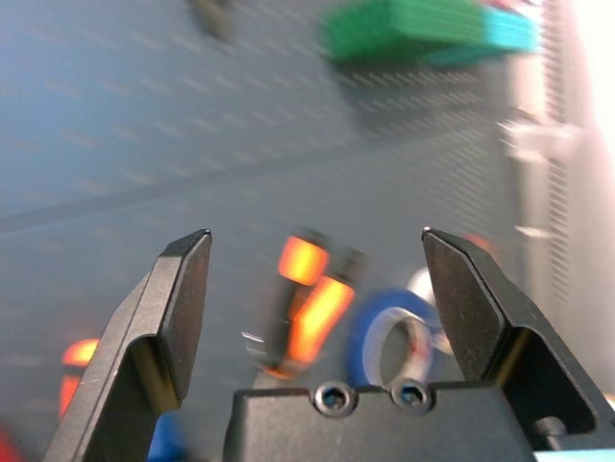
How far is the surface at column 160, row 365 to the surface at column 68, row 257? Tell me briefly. Looks like 0.133 m.
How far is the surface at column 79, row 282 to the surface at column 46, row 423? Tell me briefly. Looks like 0.066 m.
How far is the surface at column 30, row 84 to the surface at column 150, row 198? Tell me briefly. Looks like 0.075 m.
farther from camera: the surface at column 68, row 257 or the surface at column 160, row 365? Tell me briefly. The surface at column 68, row 257.
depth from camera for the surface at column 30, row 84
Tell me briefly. 0.178 m, roughly.
